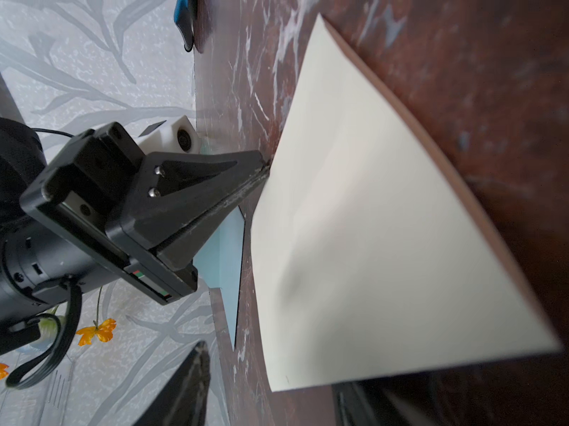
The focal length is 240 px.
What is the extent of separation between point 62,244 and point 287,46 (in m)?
0.153

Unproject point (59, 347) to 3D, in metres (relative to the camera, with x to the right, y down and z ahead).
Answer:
(-0.129, 0.072, 0.129)

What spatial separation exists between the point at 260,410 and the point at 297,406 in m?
0.100

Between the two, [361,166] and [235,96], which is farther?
[235,96]

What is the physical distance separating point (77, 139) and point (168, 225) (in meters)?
0.072

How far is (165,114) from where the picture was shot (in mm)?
564

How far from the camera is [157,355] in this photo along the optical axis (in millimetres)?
580

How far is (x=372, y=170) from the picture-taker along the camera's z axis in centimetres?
7.1

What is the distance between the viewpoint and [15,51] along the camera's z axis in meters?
0.405

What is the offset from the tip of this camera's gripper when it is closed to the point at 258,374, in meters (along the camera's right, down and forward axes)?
(-0.018, 0.081, 0.113)

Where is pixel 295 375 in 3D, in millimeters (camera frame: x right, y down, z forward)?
(6, 81, 128)

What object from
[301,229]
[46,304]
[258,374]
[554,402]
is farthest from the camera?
[258,374]

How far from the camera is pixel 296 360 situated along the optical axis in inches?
4.98

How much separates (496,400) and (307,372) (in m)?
0.081

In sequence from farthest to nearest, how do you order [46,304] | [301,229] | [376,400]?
[46,304] > [301,229] > [376,400]

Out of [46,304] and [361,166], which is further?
[46,304]

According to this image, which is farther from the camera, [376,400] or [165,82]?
[165,82]

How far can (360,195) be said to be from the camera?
2.98 inches

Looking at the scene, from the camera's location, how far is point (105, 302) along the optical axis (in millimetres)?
622

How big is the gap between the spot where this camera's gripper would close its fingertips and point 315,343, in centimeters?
2.3

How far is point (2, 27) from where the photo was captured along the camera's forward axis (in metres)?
0.383

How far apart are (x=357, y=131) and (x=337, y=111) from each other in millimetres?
13

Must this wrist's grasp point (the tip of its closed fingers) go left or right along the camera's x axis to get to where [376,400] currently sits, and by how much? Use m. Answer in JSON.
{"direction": "right", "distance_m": 0.030}

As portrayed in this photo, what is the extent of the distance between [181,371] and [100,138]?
126 mm

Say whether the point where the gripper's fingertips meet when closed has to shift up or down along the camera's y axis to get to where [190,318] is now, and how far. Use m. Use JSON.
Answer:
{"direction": "down", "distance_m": 0.226}

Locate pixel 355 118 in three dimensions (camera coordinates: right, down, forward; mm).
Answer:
(22, -28, 76)

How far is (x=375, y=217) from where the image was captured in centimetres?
7.1
